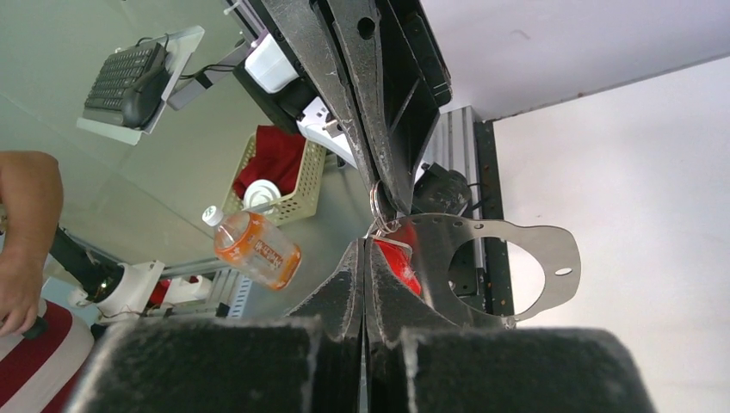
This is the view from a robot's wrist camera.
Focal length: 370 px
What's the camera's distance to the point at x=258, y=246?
approx. 629 millimetres
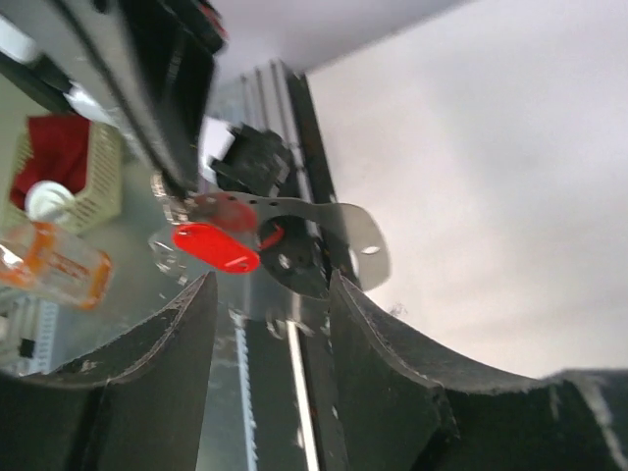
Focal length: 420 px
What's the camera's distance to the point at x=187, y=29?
approx. 194 millimetres
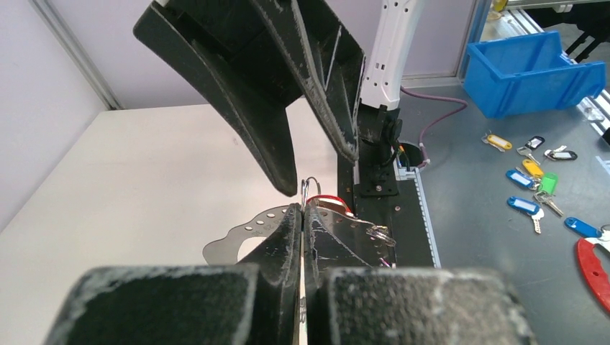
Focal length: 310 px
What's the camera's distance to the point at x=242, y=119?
approx. 163 millimetres
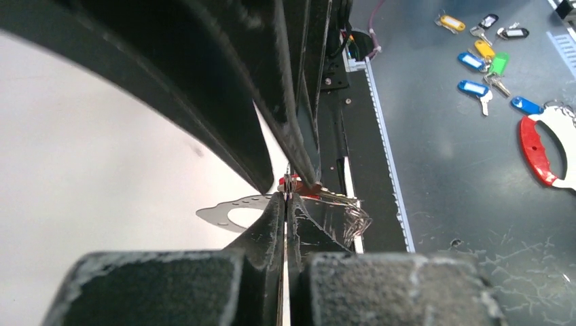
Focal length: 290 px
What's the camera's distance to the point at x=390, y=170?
approx. 451 millimetres
